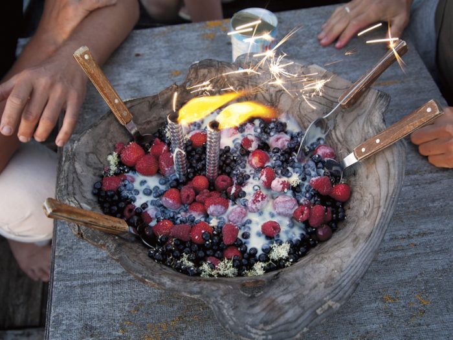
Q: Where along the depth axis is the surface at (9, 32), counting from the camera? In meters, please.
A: about 0.888 m
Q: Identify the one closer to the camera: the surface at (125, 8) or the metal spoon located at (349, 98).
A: the metal spoon located at (349, 98)
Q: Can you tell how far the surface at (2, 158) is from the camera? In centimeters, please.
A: about 73.2 cm
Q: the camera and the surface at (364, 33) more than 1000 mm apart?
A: no
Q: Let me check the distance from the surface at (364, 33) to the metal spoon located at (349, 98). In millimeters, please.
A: about 284 mm
